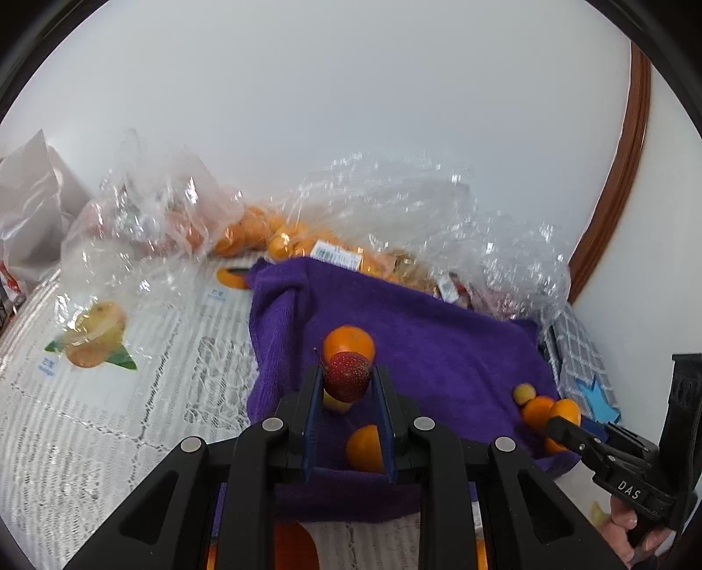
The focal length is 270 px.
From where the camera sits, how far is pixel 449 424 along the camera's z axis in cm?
20.0

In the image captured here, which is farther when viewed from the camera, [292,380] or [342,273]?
[342,273]

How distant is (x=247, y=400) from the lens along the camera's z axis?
154 millimetres

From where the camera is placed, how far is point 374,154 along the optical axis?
12.19 inches

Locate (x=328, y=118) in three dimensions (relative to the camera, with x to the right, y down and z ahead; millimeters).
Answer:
(-26, -257, 309)

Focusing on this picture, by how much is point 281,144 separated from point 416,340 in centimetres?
31.0

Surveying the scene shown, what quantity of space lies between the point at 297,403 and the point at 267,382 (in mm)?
58

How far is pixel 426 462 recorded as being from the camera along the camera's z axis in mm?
66

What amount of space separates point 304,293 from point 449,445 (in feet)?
0.585

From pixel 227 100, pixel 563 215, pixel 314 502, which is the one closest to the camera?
pixel 314 502

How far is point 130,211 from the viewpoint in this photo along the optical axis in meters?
0.177

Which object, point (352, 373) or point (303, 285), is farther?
point (303, 285)

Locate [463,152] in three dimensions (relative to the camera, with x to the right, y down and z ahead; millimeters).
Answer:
(191, -249, 363)

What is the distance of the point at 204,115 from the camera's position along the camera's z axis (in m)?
0.268

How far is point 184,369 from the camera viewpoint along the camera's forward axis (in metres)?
0.159

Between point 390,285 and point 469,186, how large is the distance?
269 millimetres

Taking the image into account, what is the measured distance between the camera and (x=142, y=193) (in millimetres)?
186
